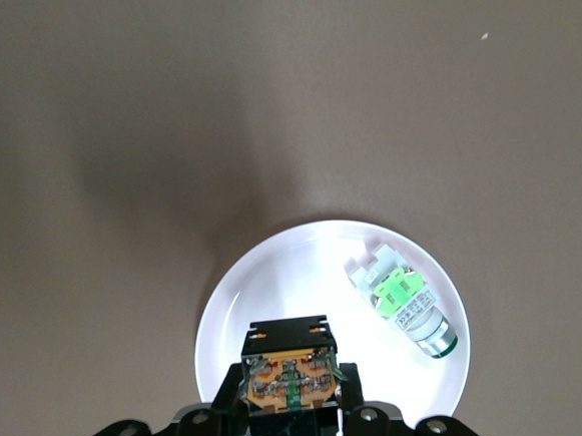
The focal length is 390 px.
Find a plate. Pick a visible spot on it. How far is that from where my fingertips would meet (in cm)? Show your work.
Where the fingertips would meet: pixel (293, 383), depth ≈ 16.4 cm
Plate: pixel (293, 276), depth ≈ 25.9 cm
Forward = object depth − fingertip depth = 25.9 − 16.4 = 9.5 cm
Right of the fingertips ≈ -0.7 cm
Down from the fingertips ≈ -3.7 cm
Total distance = √(forward² + right² + down²) = √(9.5² + (-0.7)² + (-3.7)²) = 10.2 cm
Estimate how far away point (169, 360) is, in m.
0.261
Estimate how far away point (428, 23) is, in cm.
25.6
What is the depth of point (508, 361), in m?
0.289
